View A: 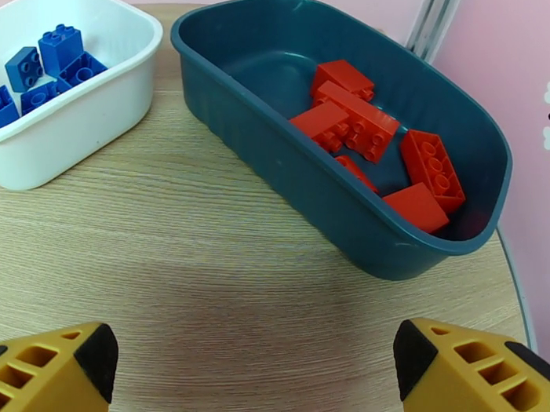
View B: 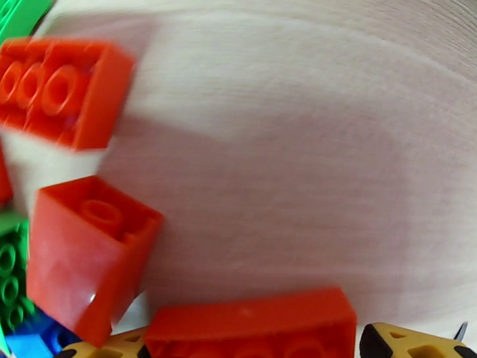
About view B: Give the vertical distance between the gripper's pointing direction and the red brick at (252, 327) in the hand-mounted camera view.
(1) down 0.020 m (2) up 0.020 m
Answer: 2
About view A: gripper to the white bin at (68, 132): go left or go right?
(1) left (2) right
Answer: 1
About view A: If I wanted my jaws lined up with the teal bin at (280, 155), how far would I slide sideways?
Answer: right 0.013 m
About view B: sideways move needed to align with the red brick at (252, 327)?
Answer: left 0.005 m
